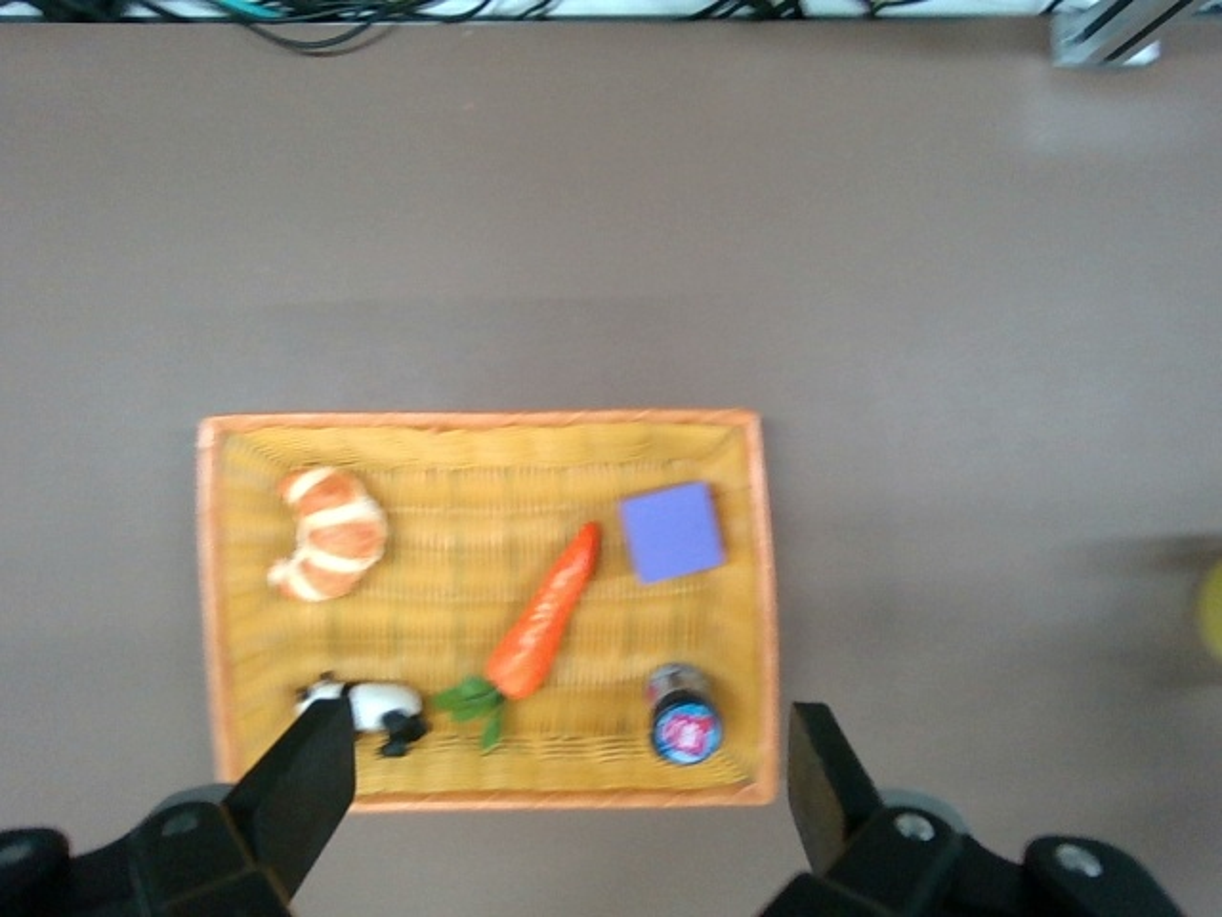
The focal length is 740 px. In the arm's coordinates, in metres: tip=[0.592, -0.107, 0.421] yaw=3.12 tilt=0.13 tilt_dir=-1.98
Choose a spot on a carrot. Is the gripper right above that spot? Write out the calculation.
Carrot: pixel (516, 669)
Where the gripper would land: (579, 566)
Gap right in the picture ≈ -0.047 m
Gap up in the picture ≈ -0.075 m
Picture right, in the arm's axes = (cos(yaw), sin(yaw)) = (cos(3.12), sin(3.12)) = (-1.000, 0.022)
Picture up, in the arm's axes = (-sin(yaw), cos(yaw)) = (-0.022, -1.000)
Move = gap right × picture right + gap up × picture up = -0.047 × (-1.000, 0.022) + (-0.075) × (-0.022, -1.000) = (0.049, 0.074) m
New position = tip + move = (0.592, -0.107) + (0.049, 0.074) = (0.641, -0.033) m
Length of the move = √(0.049² + 0.074²) = 0.089 m
Lined up (within 0.02 m)? 0.089 ≥ 0.02, so no
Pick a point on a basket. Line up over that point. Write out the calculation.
Basket: pixel (485, 495)
Where the gripper would land: (579, 566)
Gap right in the picture ≈ -0.073 m
Gap up in the picture ≈ 0.054 m
Picture right, in the arm's axes = (cos(yaw), sin(yaw)) = (cos(3.12), sin(3.12)) = (-1.000, 0.022)
Picture up, in the arm's axes = (-sin(yaw), cos(yaw)) = (-0.022, -1.000)
Move = gap right × picture right + gap up × picture up = -0.073 × (-1.000, 0.022) + 0.054 × (-0.022, -1.000) = (0.072, -0.056) m
New position = tip + move = (0.592, -0.107) + (0.072, -0.056) = (0.664, -0.163) m
Length of the move = √(0.072² + (-0.056)²) = 0.091 m
Lined up before the move (within 0.02 m)? 0.091 ≥ 0.02, so no
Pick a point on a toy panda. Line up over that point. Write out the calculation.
Toy panda: pixel (388, 707)
Where the gripper would land: (579, 566)
Gap right in the picture ≈ -0.145 m
Gap up in the picture ≈ -0.103 m
Picture right, in the arm's axes = (cos(yaw), sin(yaw)) = (cos(3.12), sin(3.12)) = (-1.000, 0.022)
Picture up, in the arm's axes = (-sin(yaw), cos(yaw)) = (-0.022, -1.000)
Move = gap right × picture right + gap up × picture up = -0.145 × (-1.000, 0.022) + (-0.103) × (-0.022, -1.000) = (0.147, 0.100) m
New position = tip + move = (0.592, -0.107) + (0.147, 0.100) = (0.739, -0.007) m
Length of the move = √(0.147² + 0.100²) = 0.178 m
Lined up before the move (within 0.02 m)? 0.178 ≥ 0.02, so no
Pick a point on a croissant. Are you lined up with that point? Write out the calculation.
Croissant: pixel (340, 520)
Where the gripper would land: (579, 566)
Gap right in the picture ≈ -0.171 m
Gap up in the picture ≈ 0.038 m
Picture right, in the arm's axes = (cos(yaw), sin(yaw)) = (cos(3.12), sin(3.12)) = (-1.000, 0.022)
Picture up, in the arm's axes = (-sin(yaw), cos(yaw)) = (-0.022, -1.000)
Move = gap right × picture right + gap up × picture up = -0.171 × (-1.000, 0.022) + 0.038 × (-0.022, -1.000) = (0.170, -0.042) m
New position = tip + move = (0.592, -0.107) + (0.170, -0.042) = (0.762, -0.149) m
Length of the move = √(0.170² + (-0.042)²) = 0.175 m
Lined up (within 0.02 m)? 0.175 ≥ 0.02, so no
